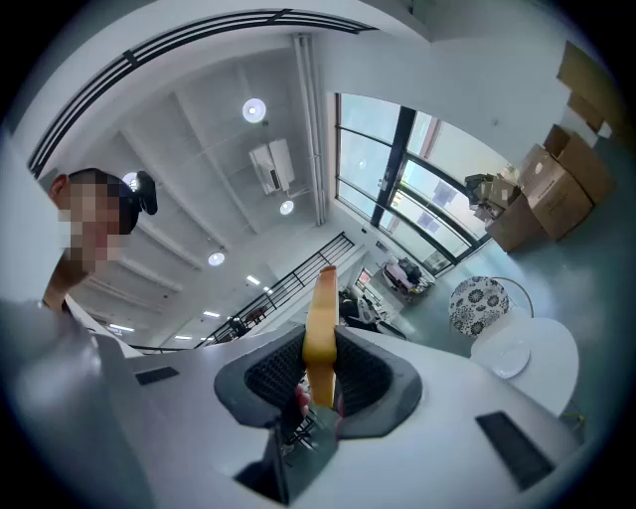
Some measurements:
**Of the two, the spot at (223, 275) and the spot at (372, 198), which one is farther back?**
the spot at (223, 275)

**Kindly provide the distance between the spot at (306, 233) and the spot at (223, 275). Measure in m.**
4.13 m

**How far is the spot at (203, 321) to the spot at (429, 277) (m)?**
9.97 m

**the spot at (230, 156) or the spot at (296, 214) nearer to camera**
the spot at (230, 156)

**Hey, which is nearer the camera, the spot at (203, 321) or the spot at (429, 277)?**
the spot at (429, 277)

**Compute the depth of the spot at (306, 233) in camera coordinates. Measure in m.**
6.29 m

